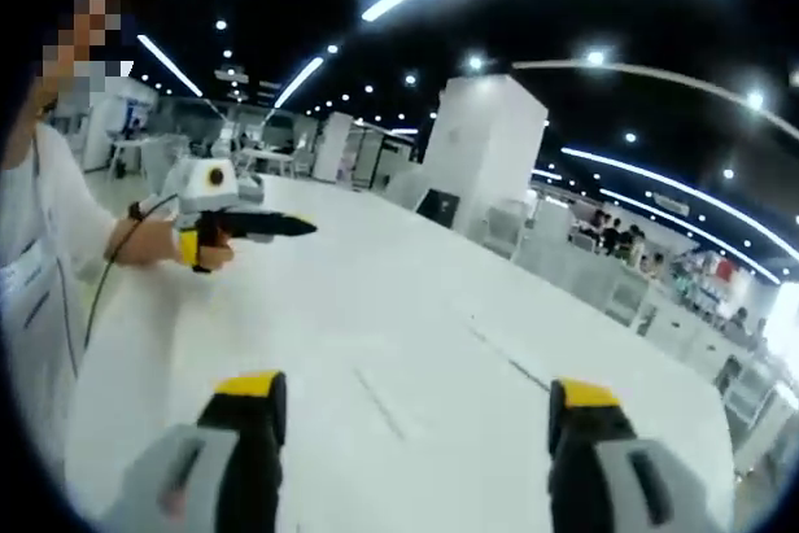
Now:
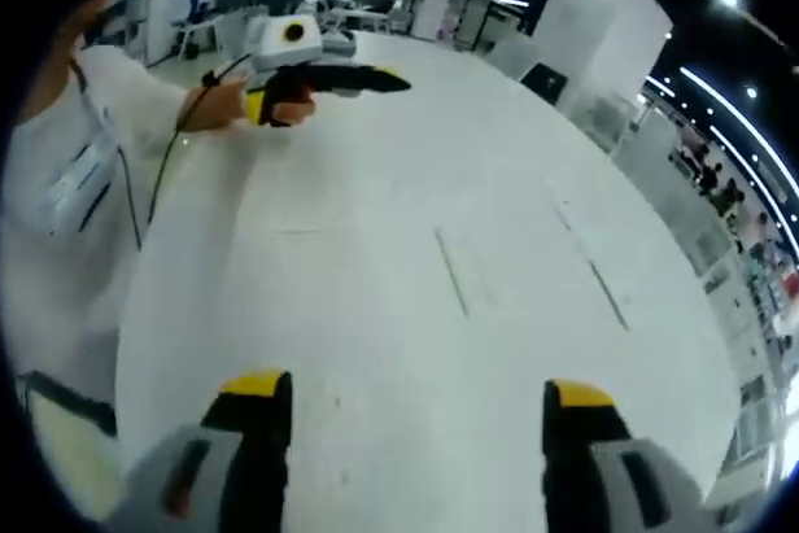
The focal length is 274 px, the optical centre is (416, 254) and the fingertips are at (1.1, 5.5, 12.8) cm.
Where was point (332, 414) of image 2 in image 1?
out of view
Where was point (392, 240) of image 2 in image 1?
[317, 382]
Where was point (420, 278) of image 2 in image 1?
[350, 414]
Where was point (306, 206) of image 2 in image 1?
[233, 353]
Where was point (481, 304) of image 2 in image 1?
[413, 428]
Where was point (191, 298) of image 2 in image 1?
[135, 433]
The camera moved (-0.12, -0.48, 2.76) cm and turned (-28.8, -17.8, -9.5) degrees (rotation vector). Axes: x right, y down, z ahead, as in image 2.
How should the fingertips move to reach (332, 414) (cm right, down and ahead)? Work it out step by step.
Same point in image 1: out of view, so can't triangulate
Depth ≈ 16.1 cm
Right of the camera ≈ -5.8 cm
Down from the camera ≈ 11.2 cm
Offset = (right, down, depth) − fingertips = (-5.8, 11.2, 16.1) − (1.1, 5.5, 12.8) = (-6.9, 5.7, 3.3) cm
Is that point where the fingertips would close? no
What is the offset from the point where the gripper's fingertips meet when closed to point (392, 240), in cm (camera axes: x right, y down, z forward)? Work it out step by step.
Same point in image 1: (317, 382)
Lens distortion: too large to triangulate
Depth ≈ 29.5 cm
Right of the camera = (x − centre x) × depth / focal length = (392 − 416) × 29.5 / 274 = -2.6 cm
Down from the camera = (y − centre y) × depth / focal length = (240 − 254) × 29.5 / 274 = -1.5 cm
Offset = (right, down, depth) − fingertips = (-2.6, -1.5, 29.5) − (1.1, 5.5, 12.8) = (-3.7, -7.0, 16.7) cm
Is that point where the fingertips would close? no
